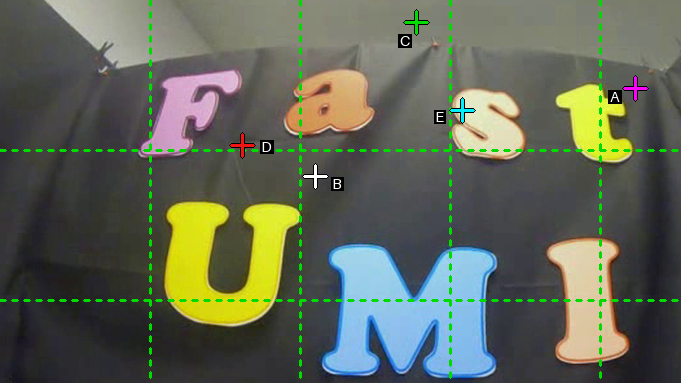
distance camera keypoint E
That's 104.3 cm.
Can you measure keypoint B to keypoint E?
Roughly 43.0 cm in a straight line.
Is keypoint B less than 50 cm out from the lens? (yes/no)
No.
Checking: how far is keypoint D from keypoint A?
I'd say 120.4 cm.
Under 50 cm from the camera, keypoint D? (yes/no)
No.
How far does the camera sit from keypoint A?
Around 105.8 cm.
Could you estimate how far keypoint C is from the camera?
Approximately 249.2 cm.
